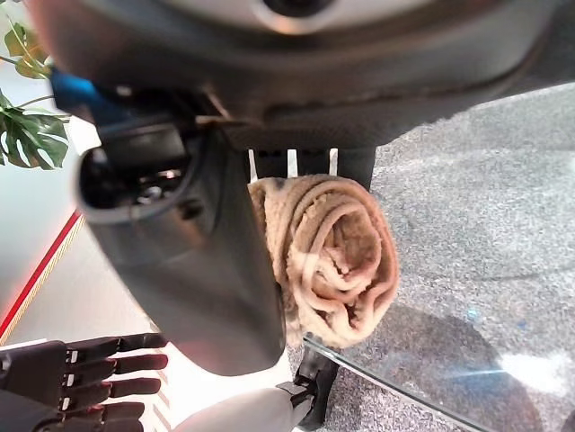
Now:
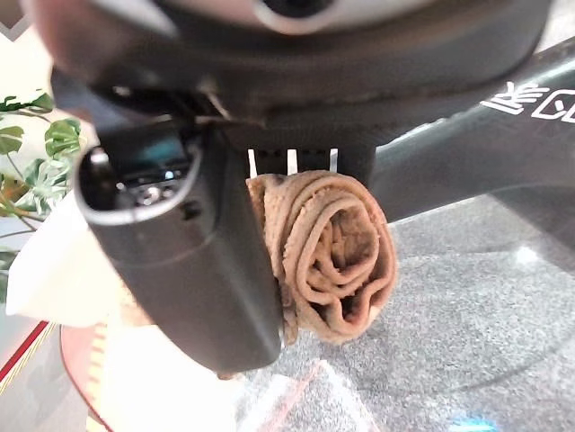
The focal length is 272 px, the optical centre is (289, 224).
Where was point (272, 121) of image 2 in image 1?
on the gripper
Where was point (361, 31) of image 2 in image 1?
on the gripper
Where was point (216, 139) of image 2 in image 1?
on the gripper
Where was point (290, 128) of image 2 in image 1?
on the gripper
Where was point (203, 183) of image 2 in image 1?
on the gripper
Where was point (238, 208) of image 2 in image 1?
on the gripper
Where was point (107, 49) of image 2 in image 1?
on the gripper
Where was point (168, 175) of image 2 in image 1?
moved
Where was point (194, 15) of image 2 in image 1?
on the gripper
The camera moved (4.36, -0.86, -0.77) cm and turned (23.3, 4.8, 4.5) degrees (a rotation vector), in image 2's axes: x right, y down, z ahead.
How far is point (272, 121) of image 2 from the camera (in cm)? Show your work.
In image 1: it moves with the camera, so can't triangulate
Depth by eye ≈ 6.0 cm
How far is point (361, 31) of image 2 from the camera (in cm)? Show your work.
In image 1: it moves with the camera, so can't triangulate
Depth by eye ≈ 4.5 cm
